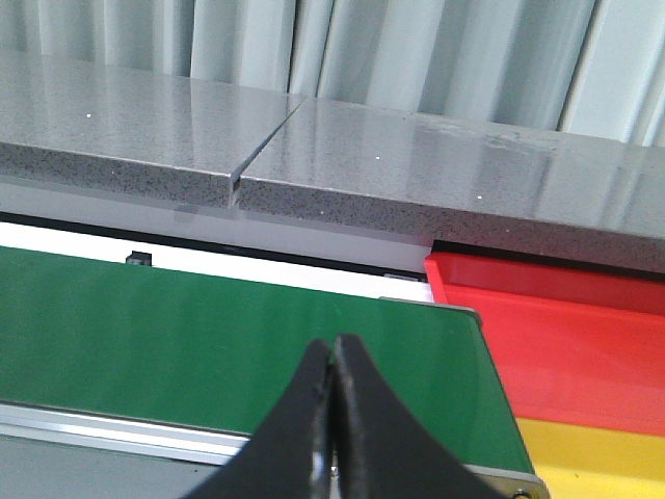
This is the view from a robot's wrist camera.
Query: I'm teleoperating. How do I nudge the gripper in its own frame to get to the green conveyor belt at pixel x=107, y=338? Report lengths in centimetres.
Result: 14 left, then 9 down, then 17 forward
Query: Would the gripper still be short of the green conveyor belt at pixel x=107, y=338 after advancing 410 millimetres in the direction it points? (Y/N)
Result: N.
